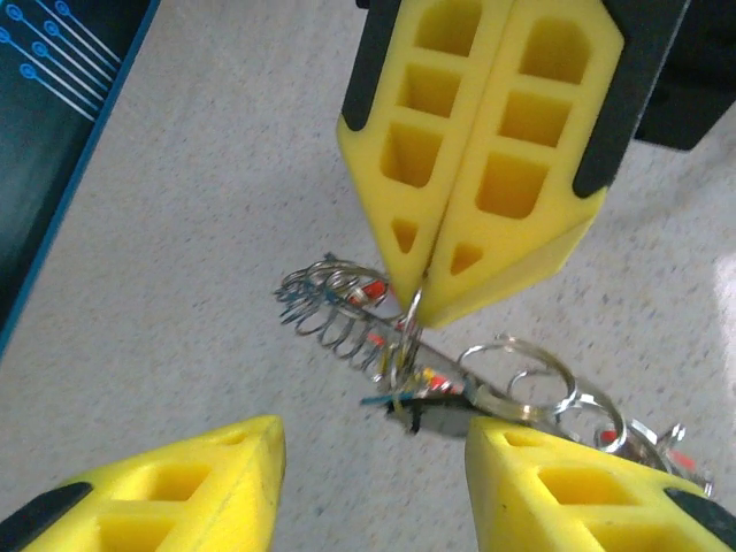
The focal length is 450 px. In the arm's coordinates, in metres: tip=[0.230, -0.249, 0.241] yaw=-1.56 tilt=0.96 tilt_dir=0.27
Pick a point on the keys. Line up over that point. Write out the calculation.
Keys: at (428, 386)
Spot straight below the gripper: (499, 471)
Offset right in the image: about 0.012 m (measured in the arm's xy plane; from this camera angle, the point appears left of the landing spot)
Offset up in the image: about 0.011 m
Image right, in the arm's axes = (cos(yaw), sin(yaw)) = (cos(-1.56), sin(-1.56)) = (0.011, -1.000)
Image up, in the arm's axes = (-sin(yaw), cos(yaw)) = (1.000, 0.011)
Move = offset right * image right + offset up * image up = 0.012 * (0.011, -1.000) + 0.011 * (1.000, 0.011) = (0.011, -0.012) m
Goal = tip + move = (0.230, -0.249) + (0.011, -0.012) = (0.241, -0.261) m
Distance to move = sqrt(0.011^2 + (-0.012)^2) = 0.016 m
Lined up before the move (within 0.02 m)? 0.016 < 0.02, so yes
